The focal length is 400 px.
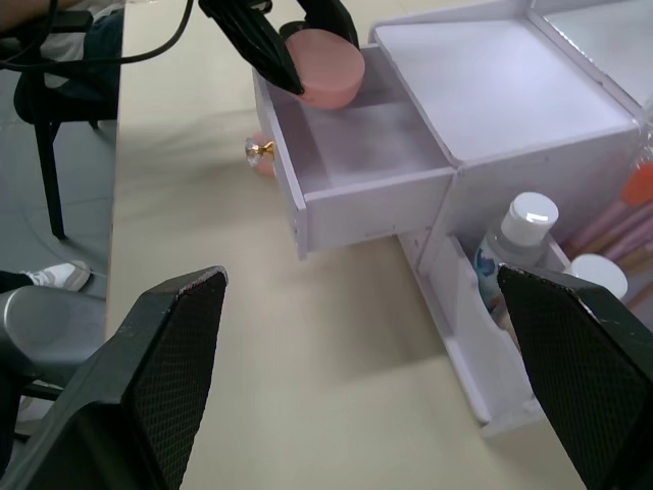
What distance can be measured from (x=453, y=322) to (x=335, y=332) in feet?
0.268

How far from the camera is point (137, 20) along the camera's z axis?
535 millimetres

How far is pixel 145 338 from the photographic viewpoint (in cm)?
6.4

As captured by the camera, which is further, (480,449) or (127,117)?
(127,117)

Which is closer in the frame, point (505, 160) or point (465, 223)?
point (505, 160)

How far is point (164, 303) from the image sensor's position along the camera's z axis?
0.071 metres

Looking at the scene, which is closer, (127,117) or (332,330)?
(332,330)

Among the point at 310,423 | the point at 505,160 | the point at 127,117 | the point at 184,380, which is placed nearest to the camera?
the point at 184,380

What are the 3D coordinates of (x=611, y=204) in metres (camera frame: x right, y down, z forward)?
(0.177, -0.023, 0.251)

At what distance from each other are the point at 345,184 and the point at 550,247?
0.126 metres

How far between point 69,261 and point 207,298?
131.8 centimetres

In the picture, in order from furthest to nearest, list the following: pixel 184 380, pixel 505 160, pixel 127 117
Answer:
pixel 127 117
pixel 505 160
pixel 184 380

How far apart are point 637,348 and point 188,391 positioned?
0.076m

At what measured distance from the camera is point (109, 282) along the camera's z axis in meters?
0.307

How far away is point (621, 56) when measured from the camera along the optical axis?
0.270 m

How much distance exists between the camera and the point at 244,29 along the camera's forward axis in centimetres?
23.3

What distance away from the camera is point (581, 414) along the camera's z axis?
0.071 metres

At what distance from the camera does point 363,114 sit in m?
0.310

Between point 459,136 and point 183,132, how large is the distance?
29.1cm

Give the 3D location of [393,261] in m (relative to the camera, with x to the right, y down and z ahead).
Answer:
(0.051, 0.016, 0.322)

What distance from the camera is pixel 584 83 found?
26.4cm

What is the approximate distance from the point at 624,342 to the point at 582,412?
1.6cm

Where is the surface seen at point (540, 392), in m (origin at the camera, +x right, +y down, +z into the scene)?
(0.044, 0.032, 0.084)
